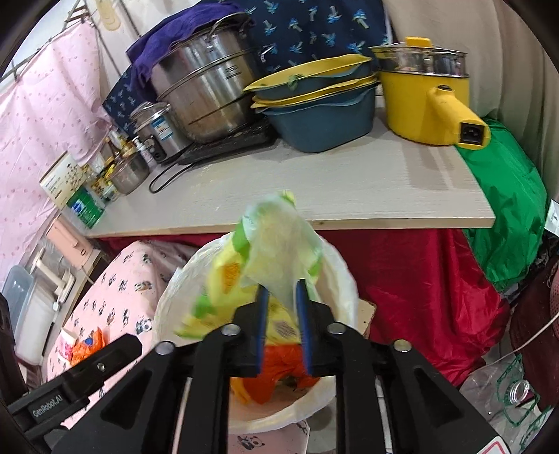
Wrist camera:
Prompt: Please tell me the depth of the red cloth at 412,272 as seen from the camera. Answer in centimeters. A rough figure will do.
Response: 37 cm

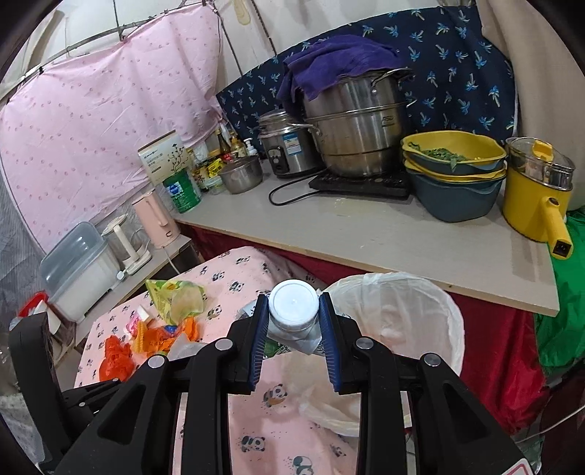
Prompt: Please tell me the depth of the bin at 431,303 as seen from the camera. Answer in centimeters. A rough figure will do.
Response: 29 cm

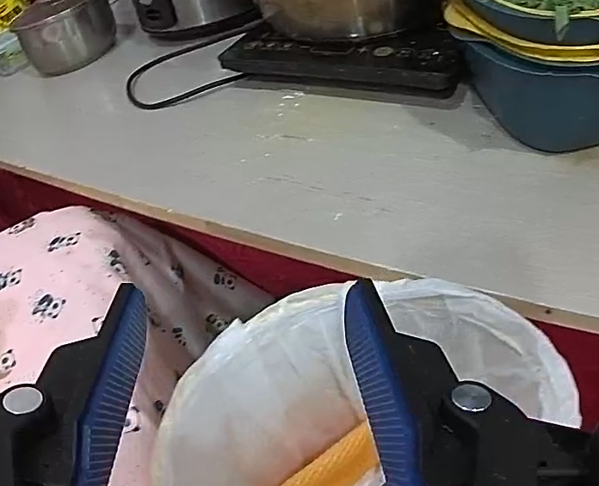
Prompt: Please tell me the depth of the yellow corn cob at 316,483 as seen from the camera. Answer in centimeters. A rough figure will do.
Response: 43 cm

